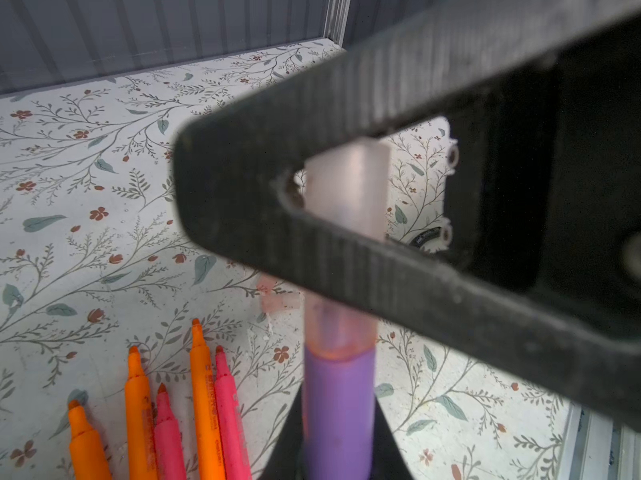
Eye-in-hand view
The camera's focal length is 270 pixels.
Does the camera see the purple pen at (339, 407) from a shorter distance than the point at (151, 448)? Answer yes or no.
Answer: Yes
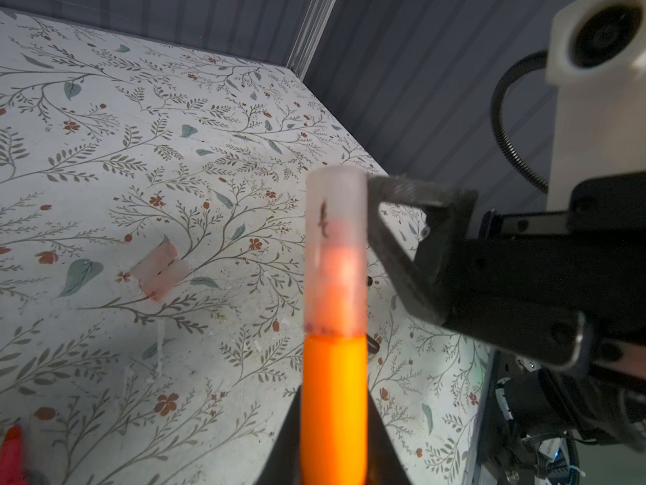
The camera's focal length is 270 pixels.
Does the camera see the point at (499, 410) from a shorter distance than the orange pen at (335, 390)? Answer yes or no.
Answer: No
